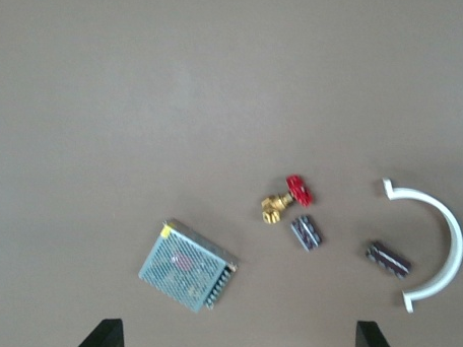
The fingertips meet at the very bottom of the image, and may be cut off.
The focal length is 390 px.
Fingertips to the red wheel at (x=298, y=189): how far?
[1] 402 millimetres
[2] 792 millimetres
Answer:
[1]
